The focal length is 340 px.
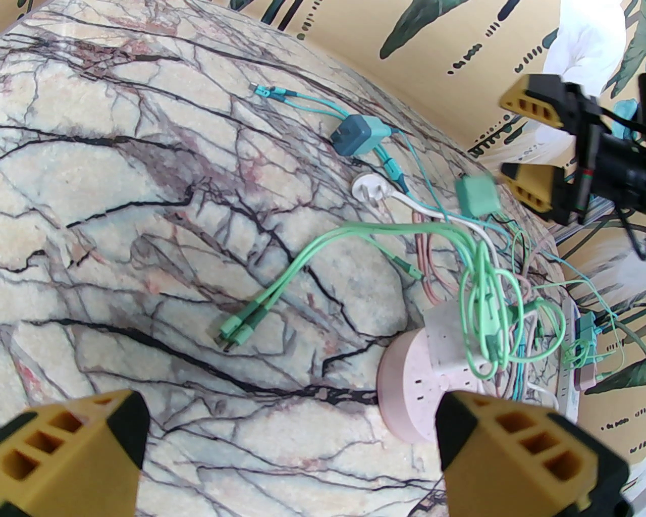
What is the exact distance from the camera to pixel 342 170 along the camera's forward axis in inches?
12.55

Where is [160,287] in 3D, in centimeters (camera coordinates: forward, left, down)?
(19.1, 8.1, 2.3)

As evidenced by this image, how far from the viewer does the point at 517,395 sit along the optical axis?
324mm

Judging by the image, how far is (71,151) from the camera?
19.1 centimetres

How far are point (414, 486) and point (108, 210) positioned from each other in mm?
311

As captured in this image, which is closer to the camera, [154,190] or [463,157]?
[154,190]

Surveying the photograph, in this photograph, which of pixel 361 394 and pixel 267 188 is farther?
pixel 267 188

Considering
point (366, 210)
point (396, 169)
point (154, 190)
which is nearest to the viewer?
point (154, 190)

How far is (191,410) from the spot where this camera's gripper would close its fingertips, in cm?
10.4

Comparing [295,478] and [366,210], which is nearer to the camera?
[295,478]

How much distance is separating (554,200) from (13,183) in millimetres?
427

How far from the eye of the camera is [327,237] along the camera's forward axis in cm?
26.4

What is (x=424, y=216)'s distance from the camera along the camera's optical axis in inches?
14.03

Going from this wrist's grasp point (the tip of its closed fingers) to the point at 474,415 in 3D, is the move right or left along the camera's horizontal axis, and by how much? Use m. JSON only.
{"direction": "right", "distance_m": 0.052}

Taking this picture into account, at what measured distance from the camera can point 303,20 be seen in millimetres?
406

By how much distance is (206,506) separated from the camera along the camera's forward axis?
5.66 inches

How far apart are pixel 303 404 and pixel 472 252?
141 millimetres

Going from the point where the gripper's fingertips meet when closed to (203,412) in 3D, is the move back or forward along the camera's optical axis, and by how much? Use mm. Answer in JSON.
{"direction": "forward", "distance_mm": 80}

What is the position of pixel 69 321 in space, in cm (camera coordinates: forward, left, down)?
(15.4, 12.7, 4.1)

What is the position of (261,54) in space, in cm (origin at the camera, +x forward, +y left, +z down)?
(34.6, 3.9, -22.8)

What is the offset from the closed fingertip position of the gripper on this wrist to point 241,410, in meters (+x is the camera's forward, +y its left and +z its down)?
(0.091, 0.027, 0.050)

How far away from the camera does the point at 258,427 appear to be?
0.182 metres

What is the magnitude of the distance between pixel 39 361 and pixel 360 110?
0.414 meters

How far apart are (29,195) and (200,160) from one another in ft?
0.438

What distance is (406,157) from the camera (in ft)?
1.296

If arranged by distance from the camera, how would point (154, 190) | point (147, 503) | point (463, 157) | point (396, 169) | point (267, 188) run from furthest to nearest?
point (463, 157), point (396, 169), point (267, 188), point (154, 190), point (147, 503)

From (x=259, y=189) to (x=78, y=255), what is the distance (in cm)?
14.4
